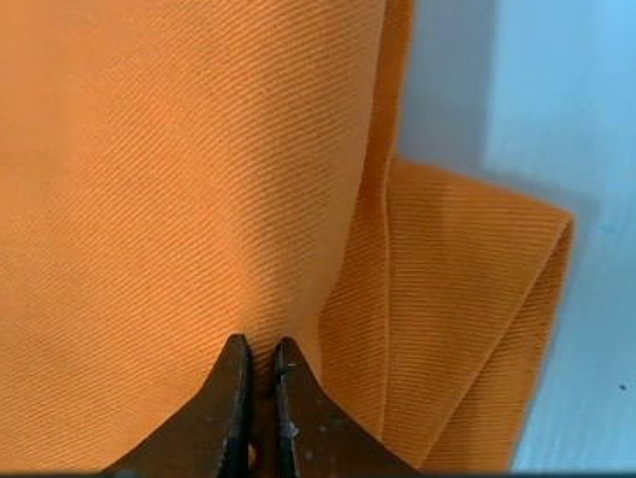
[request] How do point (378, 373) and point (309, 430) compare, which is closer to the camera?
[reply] point (309, 430)
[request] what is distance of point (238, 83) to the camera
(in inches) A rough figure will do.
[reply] around 6 inches
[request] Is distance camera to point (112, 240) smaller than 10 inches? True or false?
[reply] true
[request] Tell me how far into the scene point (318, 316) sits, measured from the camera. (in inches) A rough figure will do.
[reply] around 6 inches
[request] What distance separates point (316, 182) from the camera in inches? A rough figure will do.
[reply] around 6 inches
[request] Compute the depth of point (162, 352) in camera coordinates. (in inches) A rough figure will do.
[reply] around 6 inches
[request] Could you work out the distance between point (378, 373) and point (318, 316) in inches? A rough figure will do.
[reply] around 1 inch
